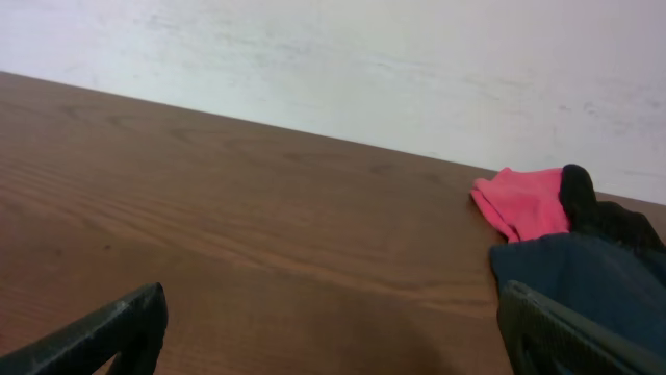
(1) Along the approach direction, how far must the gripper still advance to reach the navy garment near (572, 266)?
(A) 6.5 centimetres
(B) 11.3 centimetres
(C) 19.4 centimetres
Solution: C
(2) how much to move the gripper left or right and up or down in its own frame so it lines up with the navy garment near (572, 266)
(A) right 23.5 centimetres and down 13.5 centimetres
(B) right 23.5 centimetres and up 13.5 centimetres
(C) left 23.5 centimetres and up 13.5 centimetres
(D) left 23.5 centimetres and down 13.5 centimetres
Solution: A
